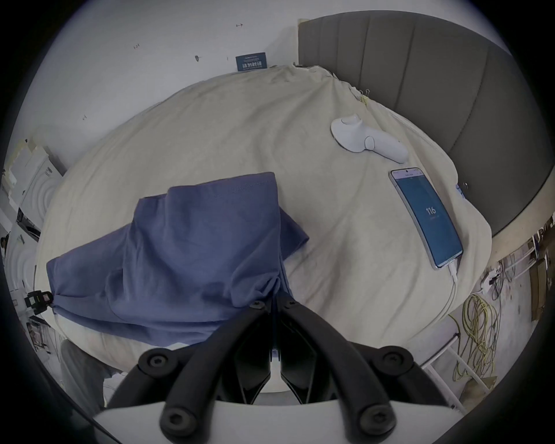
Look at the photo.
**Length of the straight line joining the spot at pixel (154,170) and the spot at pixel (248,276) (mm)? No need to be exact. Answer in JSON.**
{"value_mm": 290}

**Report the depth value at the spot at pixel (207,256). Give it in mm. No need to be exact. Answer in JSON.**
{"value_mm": 125}

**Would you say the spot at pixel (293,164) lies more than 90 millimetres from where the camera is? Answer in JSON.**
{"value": true}

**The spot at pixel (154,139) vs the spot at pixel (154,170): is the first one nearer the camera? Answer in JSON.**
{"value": false}

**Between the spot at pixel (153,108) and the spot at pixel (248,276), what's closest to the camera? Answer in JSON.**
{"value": "spot at pixel (248,276)"}

